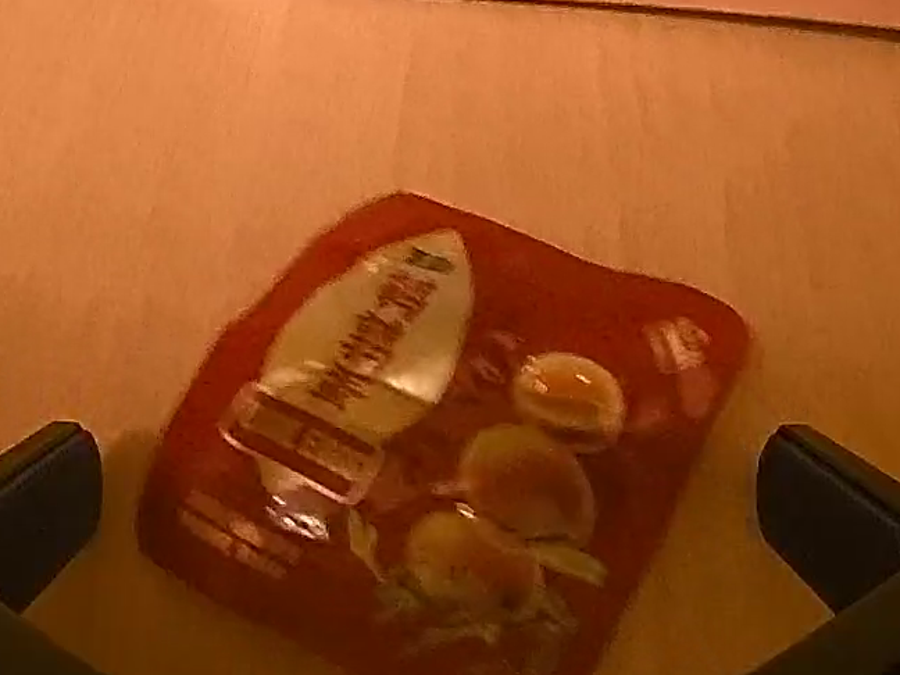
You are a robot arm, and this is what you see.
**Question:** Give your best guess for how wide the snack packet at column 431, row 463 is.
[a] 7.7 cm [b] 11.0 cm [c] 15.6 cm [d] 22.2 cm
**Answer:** [a]

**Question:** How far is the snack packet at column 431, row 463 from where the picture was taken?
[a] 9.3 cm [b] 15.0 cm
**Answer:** [b]

